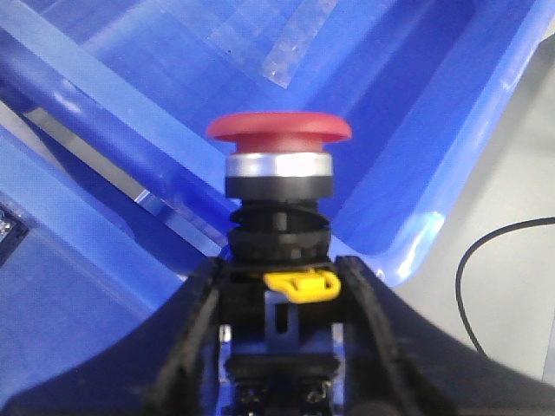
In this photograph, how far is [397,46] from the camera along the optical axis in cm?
46.7

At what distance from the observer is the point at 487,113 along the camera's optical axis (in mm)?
229

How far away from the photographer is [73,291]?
297mm

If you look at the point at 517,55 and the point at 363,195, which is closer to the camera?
the point at 517,55

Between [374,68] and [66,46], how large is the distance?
329 millimetres

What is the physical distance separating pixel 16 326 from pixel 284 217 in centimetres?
25.8

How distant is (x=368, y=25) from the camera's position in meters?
0.466

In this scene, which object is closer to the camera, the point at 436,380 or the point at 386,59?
the point at 436,380

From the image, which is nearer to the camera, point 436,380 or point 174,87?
point 436,380

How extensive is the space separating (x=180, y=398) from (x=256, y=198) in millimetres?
50

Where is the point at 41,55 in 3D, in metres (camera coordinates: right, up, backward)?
(-0.105, 0.059, -0.190)

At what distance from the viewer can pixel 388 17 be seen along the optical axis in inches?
18.80

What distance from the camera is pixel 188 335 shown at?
79 mm

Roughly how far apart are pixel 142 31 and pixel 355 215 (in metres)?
0.244

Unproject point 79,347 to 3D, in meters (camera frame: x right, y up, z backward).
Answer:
(-0.133, -0.106, -0.288)

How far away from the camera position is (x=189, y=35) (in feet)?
1.284

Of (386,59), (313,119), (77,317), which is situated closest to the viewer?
(313,119)

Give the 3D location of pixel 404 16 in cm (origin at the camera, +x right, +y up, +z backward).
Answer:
(14.3, 19.6, -48.5)

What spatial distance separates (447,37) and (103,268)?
18.17 inches

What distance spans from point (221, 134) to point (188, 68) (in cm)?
29.5

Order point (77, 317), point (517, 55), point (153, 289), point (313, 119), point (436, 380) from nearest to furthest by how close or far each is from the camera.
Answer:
point (436, 380), point (313, 119), point (153, 289), point (517, 55), point (77, 317)

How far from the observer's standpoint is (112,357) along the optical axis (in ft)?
0.233

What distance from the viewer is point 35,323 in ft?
0.933
